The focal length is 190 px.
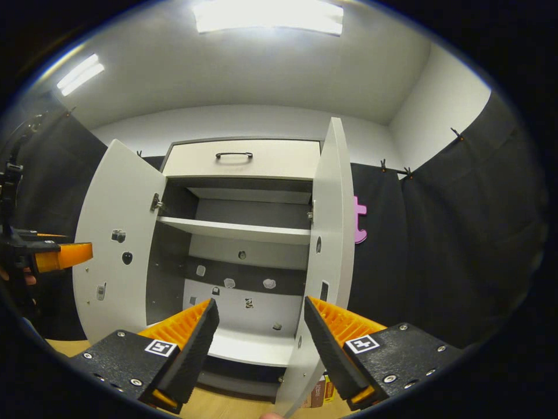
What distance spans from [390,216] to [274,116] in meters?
1.032

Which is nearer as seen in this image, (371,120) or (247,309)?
(247,309)

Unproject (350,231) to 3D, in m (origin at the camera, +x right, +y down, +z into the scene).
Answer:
(0.045, 0.015, 0.110)

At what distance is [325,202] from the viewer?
0.170m

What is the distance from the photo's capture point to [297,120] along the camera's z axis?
1.096 metres

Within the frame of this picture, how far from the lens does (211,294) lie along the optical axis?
31.8 cm

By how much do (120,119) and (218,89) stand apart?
4.101ft

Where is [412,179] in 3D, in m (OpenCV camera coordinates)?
(0.432, -0.110, 0.478)

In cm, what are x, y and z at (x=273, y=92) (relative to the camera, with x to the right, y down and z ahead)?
(-1.1, -92.2, 105.5)

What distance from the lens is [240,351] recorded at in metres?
0.227

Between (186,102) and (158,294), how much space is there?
157.1 centimetres

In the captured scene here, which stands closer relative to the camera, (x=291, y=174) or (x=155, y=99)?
(x=291, y=174)

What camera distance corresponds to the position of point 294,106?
3.847ft

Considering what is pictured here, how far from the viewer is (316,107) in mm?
1147

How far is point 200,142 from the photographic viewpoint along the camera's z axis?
27.6 centimetres

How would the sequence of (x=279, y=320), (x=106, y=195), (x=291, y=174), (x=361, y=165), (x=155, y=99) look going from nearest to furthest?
(x=106, y=195) → (x=291, y=174) → (x=279, y=320) → (x=361, y=165) → (x=155, y=99)

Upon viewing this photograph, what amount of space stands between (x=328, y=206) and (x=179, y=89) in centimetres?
154.3

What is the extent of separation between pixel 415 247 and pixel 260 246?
426 millimetres

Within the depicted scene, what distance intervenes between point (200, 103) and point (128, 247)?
1487 millimetres

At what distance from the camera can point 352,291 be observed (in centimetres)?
40.4

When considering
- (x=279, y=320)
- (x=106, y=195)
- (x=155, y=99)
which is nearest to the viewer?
(x=106, y=195)

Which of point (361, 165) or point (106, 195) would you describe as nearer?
point (106, 195)

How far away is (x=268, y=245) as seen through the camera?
33.8 centimetres
